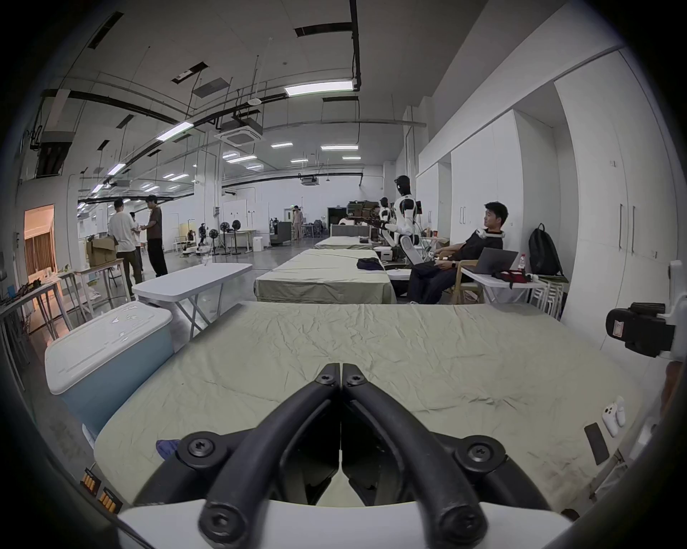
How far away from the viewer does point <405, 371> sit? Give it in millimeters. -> 608mm
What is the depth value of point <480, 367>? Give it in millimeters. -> 570mm
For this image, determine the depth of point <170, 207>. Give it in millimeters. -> 6197mm
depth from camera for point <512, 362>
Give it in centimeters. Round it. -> 56cm
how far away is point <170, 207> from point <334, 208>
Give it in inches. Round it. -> 277in
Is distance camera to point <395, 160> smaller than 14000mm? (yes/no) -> yes
